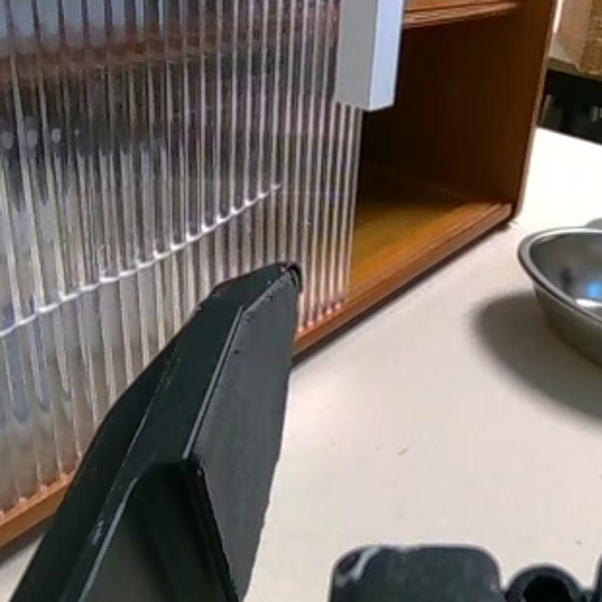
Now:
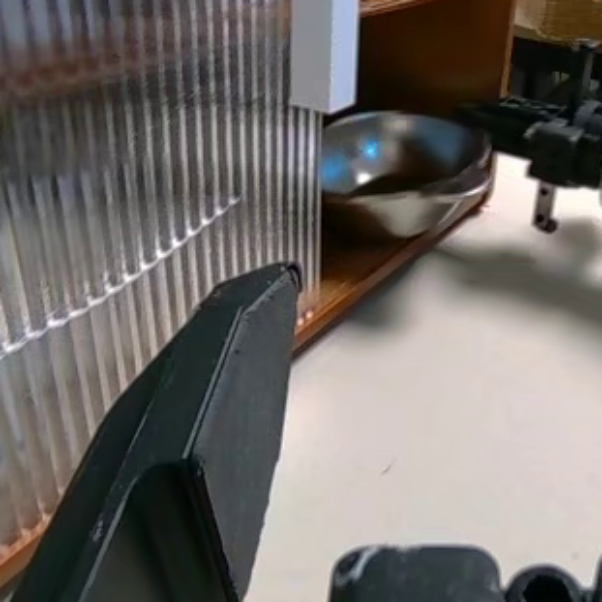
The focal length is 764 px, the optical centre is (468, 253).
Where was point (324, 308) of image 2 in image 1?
[353, 300]
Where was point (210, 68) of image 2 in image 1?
[262, 60]
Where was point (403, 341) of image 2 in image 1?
[427, 337]
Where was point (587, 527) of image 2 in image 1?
[595, 526]
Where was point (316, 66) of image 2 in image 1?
[359, 66]
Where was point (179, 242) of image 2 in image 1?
[222, 219]
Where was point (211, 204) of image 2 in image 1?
[254, 187]
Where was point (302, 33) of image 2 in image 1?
[348, 40]
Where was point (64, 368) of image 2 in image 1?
[108, 333]
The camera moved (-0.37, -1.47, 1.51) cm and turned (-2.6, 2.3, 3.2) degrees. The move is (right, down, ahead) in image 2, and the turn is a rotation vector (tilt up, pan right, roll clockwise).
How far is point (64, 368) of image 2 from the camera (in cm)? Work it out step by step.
Same point in image 1: (108, 333)
Lens distortion: small
Without the rotation = (108, 333) rotated by (2.6, -2.3, -3.2) degrees = (76, 320)
Disparity in y = 320 - 368 = -48 px
Pixels from centre = 320 - 253 = 67 px
Depth = (focal length × move down - pixels from centre × move ahead) / disparity = (764 × (-1.47) - 67 × 1.51) / (-48) = (-1123.08 - 101.17) / (-48) = -1224.25 / (-48) = 25.5 cm
